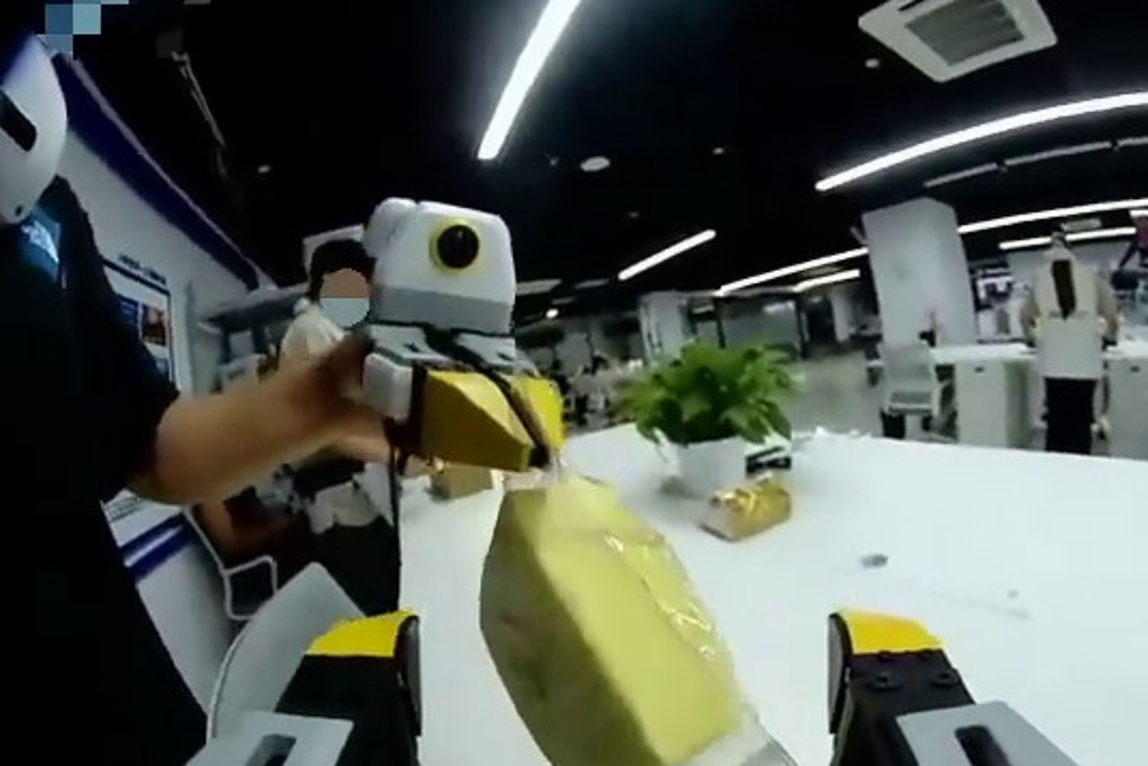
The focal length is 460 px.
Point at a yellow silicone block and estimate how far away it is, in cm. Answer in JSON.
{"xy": [606, 649], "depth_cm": 8.3}
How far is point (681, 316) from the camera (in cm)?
521.2
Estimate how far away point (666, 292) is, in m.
5.204
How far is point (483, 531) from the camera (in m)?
0.966
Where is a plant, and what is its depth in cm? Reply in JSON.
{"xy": [711, 395], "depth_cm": 84.2}
